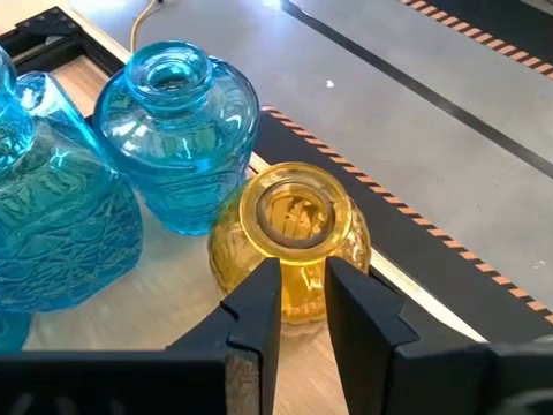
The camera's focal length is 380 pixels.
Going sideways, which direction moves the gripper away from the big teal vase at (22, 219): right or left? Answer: Right.
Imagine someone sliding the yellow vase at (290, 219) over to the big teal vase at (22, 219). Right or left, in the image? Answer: Left.
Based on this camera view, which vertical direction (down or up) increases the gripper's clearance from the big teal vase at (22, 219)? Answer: Down.
